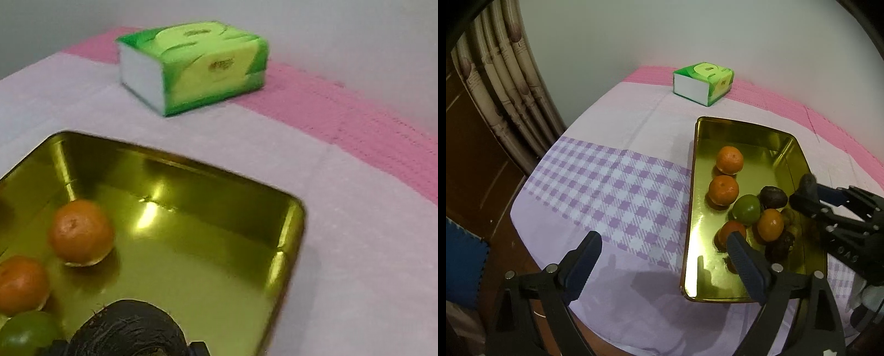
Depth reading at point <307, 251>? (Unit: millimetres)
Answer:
231
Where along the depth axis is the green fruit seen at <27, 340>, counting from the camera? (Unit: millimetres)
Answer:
132
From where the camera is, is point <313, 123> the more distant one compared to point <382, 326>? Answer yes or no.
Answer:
Yes
